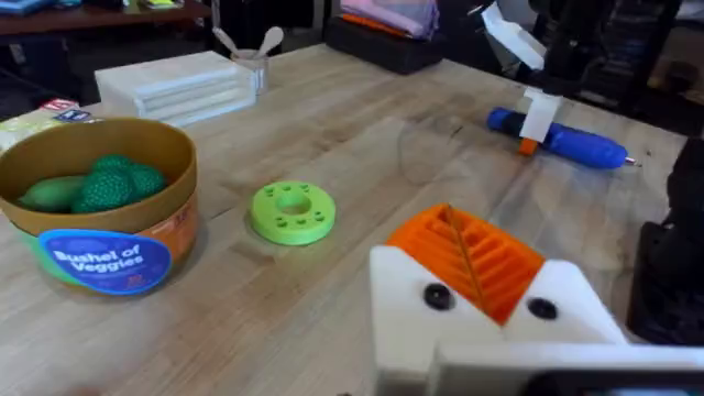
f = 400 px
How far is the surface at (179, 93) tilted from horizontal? ~73°.
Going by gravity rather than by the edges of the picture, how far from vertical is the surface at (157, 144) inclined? ~8°.
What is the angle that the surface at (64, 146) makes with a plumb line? ~8°.
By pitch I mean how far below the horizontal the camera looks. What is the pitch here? ~36°.
